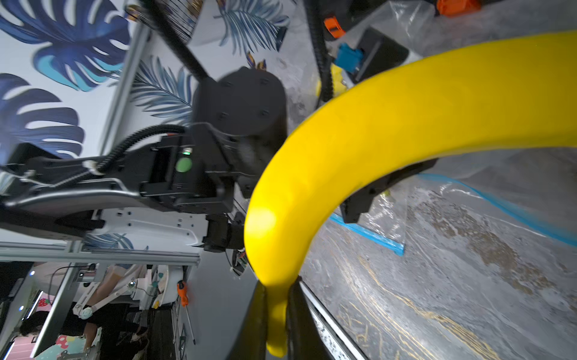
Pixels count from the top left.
In camera coordinates, the point at column 433, row 212 has a depth of two hundred sixty-four millimetres.
Ranking the point at column 193, row 157 and the point at column 197, row 119 by depth, the farther comes out as the point at column 193, row 157.
The segment joining the point at column 223, row 112 and the point at column 193, row 157 has a length of ninety millimetres.
Taking depth into account, the point at column 490, row 232 and the point at column 146, row 146 are three hundred eighty-six millimetres apart.
Of the point at column 223, row 112 and the point at column 101, row 162, the one farther from the camera is the point at column 101, row 162.
From where the picture was taken, the point at column 490, row 232 is about two hundred twenty-one millimetres away.
The Euclidean distance from the point at column 197, row 119 to the point at column 433, row 212 measures two hundred ninety-eight millimetres.
